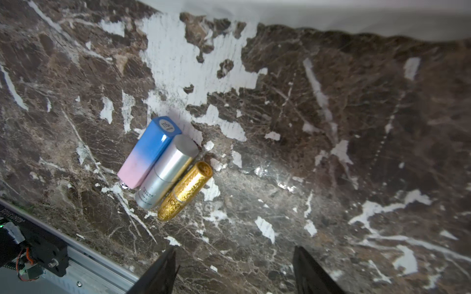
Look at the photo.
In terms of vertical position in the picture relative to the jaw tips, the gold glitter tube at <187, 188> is further up.
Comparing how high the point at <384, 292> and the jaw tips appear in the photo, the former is lower.
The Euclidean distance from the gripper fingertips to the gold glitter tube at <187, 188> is 2.4 inches.
